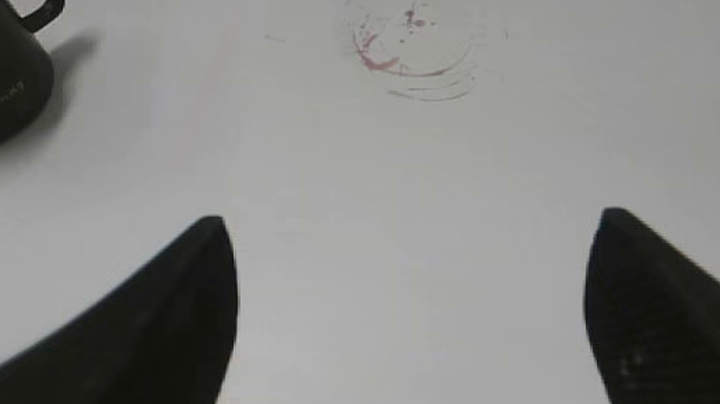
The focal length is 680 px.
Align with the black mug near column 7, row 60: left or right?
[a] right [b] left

b

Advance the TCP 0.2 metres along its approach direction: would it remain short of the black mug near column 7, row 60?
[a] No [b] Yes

b

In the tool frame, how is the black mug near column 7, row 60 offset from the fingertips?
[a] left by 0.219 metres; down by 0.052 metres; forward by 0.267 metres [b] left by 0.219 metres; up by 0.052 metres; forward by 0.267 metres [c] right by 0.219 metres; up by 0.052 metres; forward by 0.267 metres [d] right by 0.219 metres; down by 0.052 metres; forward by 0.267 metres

a

